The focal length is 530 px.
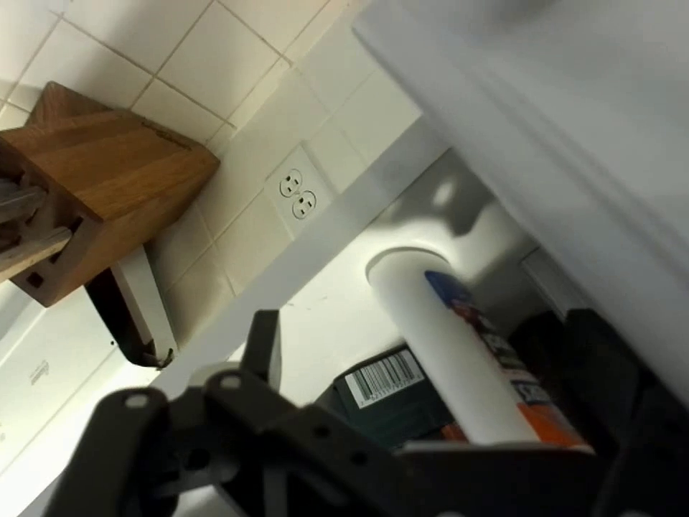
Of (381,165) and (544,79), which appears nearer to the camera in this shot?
(544,79)

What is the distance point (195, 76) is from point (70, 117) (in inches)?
6.64

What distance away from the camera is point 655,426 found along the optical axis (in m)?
0.094

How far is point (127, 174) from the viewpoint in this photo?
0.518 m

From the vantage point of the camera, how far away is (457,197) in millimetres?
194

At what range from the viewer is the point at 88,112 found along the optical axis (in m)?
0.567

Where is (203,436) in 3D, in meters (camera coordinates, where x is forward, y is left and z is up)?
(0.111, 0.030, -0.038)

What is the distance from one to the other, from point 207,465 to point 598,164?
0.367 feet

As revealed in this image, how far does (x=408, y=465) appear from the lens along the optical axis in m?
0.083

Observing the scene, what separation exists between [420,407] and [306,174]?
420 mm

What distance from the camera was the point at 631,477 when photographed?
79mm

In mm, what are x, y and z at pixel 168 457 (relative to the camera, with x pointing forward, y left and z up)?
(109, 37, -42)

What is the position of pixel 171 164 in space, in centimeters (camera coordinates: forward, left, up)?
(60.0, 19.9, 10.9)

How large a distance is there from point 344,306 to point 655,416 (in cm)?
13.1

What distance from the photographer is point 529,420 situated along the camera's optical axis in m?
0.157

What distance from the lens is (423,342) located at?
17.6 cm

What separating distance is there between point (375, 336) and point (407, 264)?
64mm

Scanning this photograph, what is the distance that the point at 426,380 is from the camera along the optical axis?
25.4 cm

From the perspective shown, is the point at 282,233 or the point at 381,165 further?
the point at 282,233

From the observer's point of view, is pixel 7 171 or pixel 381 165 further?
pixel 7 171

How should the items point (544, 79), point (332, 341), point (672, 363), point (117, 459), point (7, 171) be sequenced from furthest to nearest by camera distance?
1. point (7, 171)
2. point (332, 341)
3. point (544, 79)
4. point (672, 363)
5. point (117, 459)

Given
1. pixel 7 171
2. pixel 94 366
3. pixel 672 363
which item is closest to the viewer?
pixel 672 363

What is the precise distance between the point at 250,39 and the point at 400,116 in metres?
0.217
